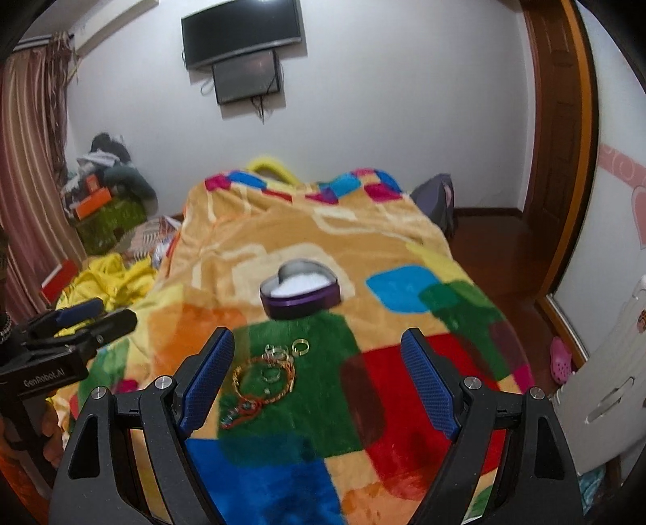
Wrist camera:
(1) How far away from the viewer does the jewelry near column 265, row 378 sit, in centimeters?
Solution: approximately 23.3 centimeters
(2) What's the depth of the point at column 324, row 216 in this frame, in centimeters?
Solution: approximately 52.4 centimeters
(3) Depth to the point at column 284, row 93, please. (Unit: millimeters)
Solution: approximately 1237 millimeters
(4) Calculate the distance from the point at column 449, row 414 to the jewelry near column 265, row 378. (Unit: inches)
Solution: approximately 8.0 inches
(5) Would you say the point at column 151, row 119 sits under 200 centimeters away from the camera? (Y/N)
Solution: Y
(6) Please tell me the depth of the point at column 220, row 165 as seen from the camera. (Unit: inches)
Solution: approximately 59.0 inches
